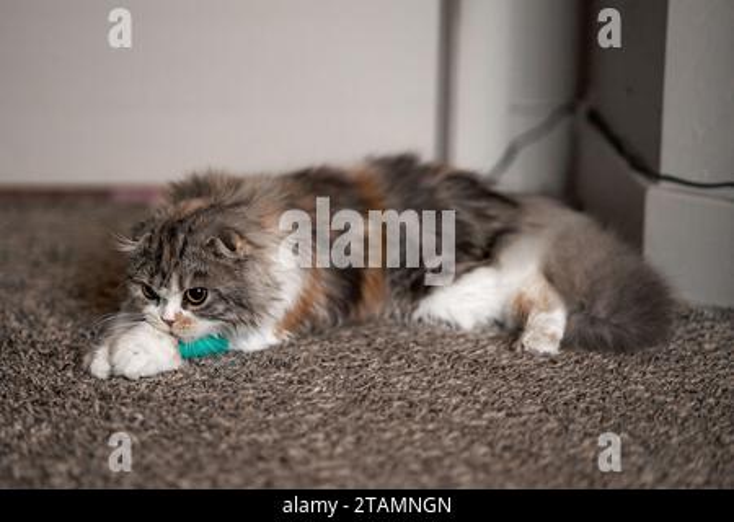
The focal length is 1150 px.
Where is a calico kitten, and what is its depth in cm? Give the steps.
Position in the image: (289, 297)
Endpoints: (128, 268), (646, 268)
Apparent span = 646 - 128 = 518 px
Actual span ≈ 40.0 cm
Depth = focal length · actual span / apparent span = 1150 · 40.0 / 518 = 88.8 cm
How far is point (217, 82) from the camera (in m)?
1.265
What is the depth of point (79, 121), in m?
1.284
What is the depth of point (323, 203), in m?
0.917
